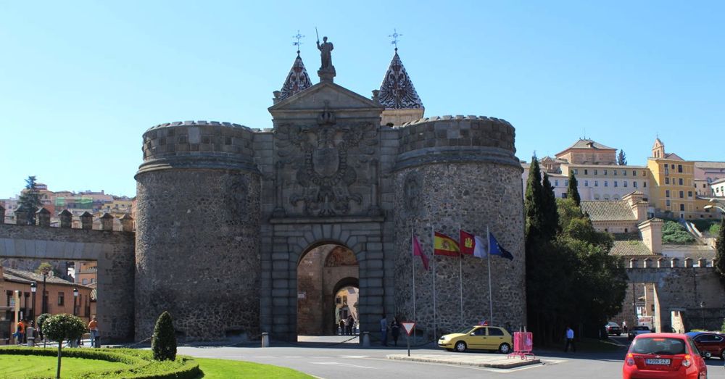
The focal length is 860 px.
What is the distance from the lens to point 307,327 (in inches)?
2076

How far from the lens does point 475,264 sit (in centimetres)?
3653

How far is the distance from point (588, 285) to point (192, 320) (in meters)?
18.3

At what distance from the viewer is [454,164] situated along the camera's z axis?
37250mm

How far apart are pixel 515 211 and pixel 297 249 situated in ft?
32.3

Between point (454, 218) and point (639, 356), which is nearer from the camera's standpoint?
point (639, 356)

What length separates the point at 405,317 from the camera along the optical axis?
37.2 metres

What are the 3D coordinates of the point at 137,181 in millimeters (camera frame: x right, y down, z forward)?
(-10240, -363, 39250)

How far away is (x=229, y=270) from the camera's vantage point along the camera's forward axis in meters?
37.5

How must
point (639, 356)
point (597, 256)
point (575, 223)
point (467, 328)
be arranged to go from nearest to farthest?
point (639, 356) < point (467, 328) < point (597, 256) < point (575, 223)

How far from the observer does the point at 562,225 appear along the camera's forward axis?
5069 cm

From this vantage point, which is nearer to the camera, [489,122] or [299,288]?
[489,122]

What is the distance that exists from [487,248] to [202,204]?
1245cm

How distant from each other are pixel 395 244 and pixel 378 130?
524 centimetres

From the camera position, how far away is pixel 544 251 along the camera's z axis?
40500 mm

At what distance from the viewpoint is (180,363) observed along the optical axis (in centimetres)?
2073

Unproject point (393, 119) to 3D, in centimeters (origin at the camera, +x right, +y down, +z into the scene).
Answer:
(209, -476, 5844)

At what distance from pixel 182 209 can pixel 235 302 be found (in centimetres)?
469

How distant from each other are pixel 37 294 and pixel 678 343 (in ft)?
169

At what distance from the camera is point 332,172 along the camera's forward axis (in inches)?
1519

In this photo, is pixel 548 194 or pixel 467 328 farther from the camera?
pixel 548 194

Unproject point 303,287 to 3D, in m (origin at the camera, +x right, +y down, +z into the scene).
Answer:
(-3.66, 6.06, 53.41)

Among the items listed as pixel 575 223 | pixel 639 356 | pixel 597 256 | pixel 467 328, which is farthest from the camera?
pixel 575 223
